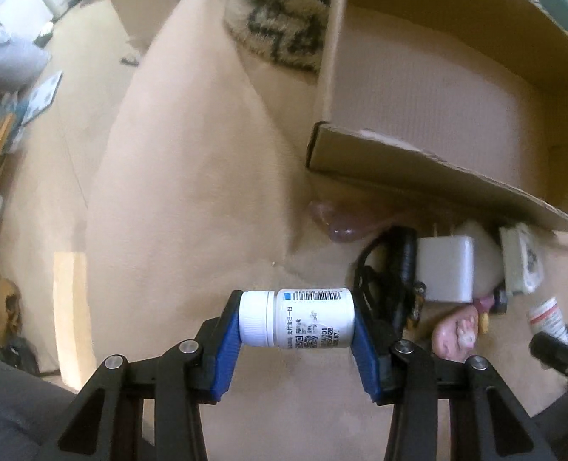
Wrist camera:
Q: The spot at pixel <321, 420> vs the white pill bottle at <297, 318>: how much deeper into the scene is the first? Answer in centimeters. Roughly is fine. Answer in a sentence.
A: Measured from the camera, the spot at pixel <321, 420> sits behind the white pill bottle at <297, 318> by 5 centimeters.
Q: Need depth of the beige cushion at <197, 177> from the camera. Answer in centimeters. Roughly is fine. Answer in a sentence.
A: From the lens, the beige cushion at <197, 177> is about 18 centimeters away.
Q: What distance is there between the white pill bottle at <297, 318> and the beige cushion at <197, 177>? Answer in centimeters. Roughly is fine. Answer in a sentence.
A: The distance of the white pill bottle at <297, 318> from the beige cushion at <197, 177> is about 13 centimeters.
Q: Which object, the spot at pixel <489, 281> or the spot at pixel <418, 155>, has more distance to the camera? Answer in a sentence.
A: From the camera's viewpoint, the farther of the spot at pixel <489, 281> and the spot at pixel <418, 155> is the spot at pixel <489, 281>.
